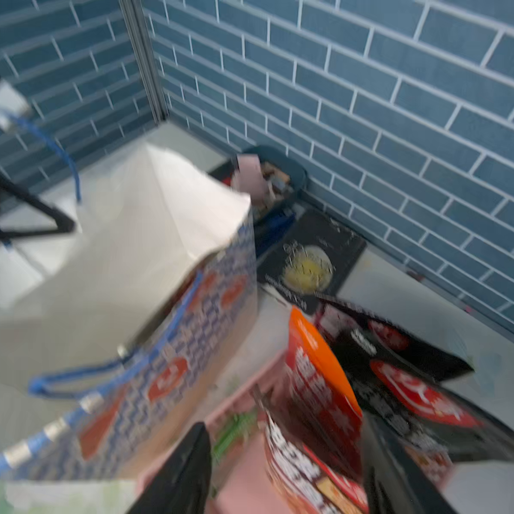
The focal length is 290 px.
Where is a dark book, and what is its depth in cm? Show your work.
Position in the image: (307, 266)
Edge pixels: (282, 240), (343, 281)
Span in the image = √((343 - 282)² + (281 - 240)²) = 73 px
Physical span ≈ 15.0 cm
Depth = focal length × physical span / span in the image = 290 × 15.0 / 73 = 59.6 cm
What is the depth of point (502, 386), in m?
0.520
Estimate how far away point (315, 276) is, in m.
0.576
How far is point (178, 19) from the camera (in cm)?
65.4
